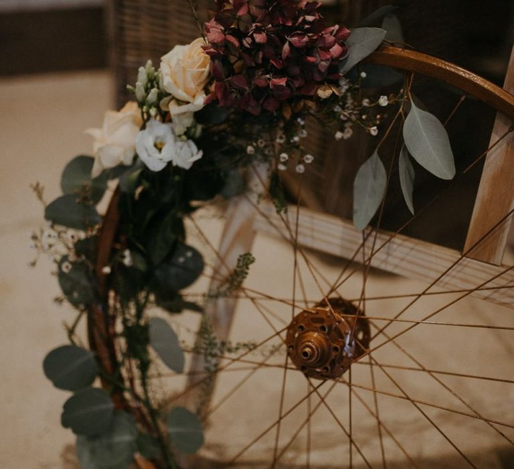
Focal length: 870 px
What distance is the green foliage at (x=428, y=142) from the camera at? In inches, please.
29.7 inches or so.
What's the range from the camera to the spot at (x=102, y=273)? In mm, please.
Somewhere near 890 millimeters.
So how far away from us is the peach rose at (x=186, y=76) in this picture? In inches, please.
The camera is 30.1 inches from the peach rose at (x=186, y=76).
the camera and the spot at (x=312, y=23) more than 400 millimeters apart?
Yes.
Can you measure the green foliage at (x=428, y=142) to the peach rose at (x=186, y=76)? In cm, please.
21.9 centimeters
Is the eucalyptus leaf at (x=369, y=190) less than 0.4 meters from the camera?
No.
